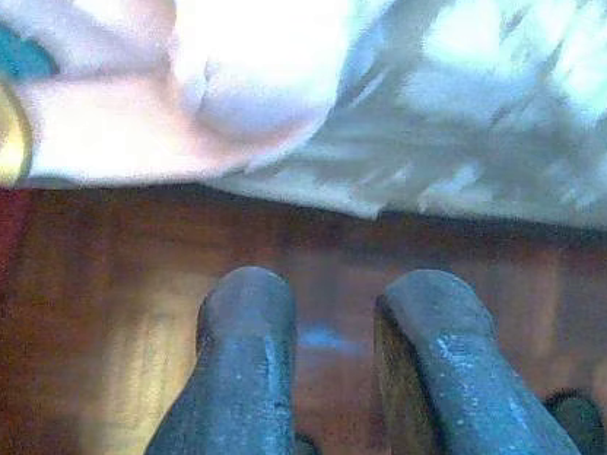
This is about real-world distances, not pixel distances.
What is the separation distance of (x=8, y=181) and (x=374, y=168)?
231 millimetres

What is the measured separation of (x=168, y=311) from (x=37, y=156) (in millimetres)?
390

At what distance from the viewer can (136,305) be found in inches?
25.31

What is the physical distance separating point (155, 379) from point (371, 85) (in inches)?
17.66

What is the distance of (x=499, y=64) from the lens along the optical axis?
11.41 inches

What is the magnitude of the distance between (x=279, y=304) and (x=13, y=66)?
0.227 metres

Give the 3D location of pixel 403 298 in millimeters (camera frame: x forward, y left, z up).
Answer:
(89, -15, -11)

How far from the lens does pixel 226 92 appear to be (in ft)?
0.784

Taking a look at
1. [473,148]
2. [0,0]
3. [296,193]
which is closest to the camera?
[0,0]

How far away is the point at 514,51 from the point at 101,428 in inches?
21.92

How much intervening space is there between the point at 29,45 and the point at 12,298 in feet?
1.500

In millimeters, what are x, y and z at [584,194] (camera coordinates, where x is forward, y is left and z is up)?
(429, -203, 23)

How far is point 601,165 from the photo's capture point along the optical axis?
37.8 cm

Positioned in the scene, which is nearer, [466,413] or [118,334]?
[466,413]

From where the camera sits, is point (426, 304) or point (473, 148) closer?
point (426, 304)

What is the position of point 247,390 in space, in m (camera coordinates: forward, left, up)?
(0.065, 0.006, -0.019)

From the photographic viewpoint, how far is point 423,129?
1.148 feet

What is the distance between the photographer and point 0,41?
25.8 cm

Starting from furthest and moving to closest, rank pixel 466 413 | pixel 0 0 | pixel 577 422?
pixel 577 422 > pixel 0 0 > pixel 466 413

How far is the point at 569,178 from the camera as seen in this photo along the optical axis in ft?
1.322

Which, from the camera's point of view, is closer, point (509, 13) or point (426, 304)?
point (426, 304)

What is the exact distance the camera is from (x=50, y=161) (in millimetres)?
277

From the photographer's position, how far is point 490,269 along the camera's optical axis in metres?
0.658
